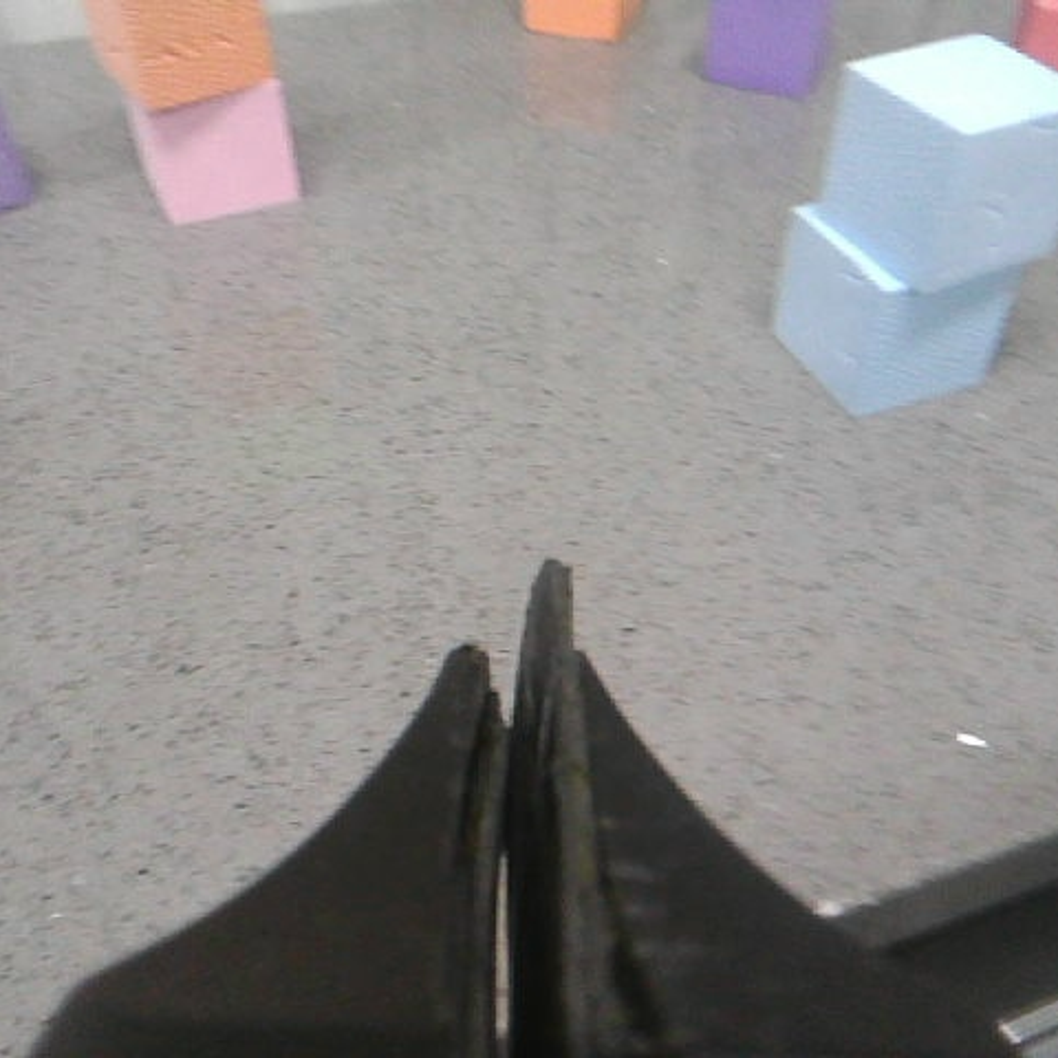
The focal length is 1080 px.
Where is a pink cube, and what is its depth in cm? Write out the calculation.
Position in the image: (214, 155)
Opposite edges: (144, 165), (289, 139)
Size in the image = √((289 − 144)² + (165 − 139)²) = 147 px
True size ≈ 6.9 cm
Depth = focal length × true size / size in the image = 1080 × 6.9 / 147 = 50.7 cm
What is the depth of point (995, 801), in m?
0.298
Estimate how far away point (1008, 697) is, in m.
0.322
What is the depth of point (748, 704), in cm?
32.0
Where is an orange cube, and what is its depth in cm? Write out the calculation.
Position in the image: (177, 54)
Opposite edges: (98, 55), (272, 55)
Size in the image = 272 − 98 = 174 px
True size ≈ 7.8 cm
Depth = focal length × true size / size in the image = 1080 × 7.8 / 174 = 48.4 cm
